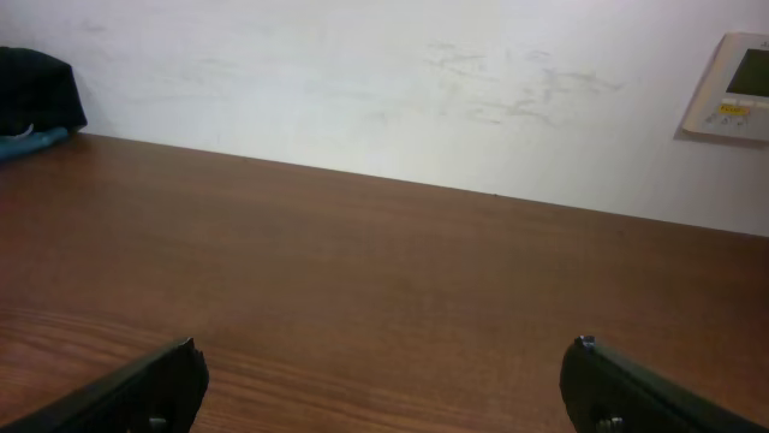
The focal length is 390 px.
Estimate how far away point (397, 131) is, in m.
0.595
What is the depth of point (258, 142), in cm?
63.2
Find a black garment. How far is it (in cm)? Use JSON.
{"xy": [39, 90], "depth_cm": 57.8}
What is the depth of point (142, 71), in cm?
60.4
